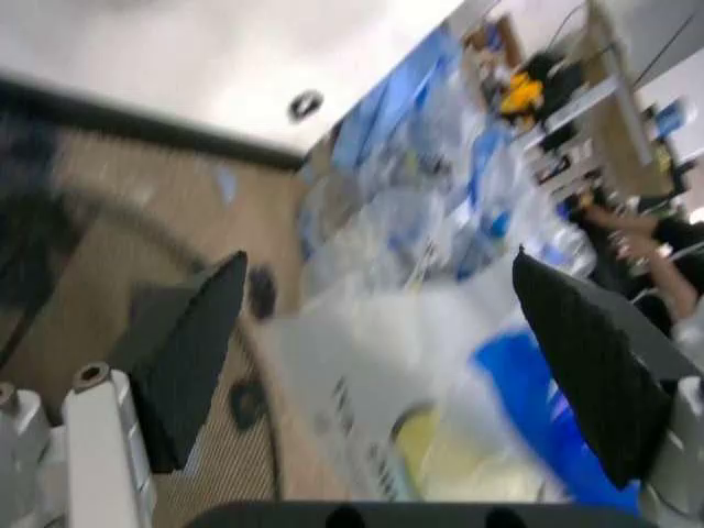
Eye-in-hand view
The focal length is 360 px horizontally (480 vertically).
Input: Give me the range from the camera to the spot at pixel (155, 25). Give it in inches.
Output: Roughly 15.0 in.
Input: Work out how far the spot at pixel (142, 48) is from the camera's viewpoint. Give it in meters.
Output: Roughly 0.397 m.
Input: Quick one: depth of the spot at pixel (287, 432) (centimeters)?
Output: Roughly 55.8 cm.
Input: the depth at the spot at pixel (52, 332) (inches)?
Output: Roughly 14.3 in.
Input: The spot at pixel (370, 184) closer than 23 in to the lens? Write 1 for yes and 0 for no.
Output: 0
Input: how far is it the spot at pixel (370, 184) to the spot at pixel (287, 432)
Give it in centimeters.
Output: Roughly 43.3 cm.
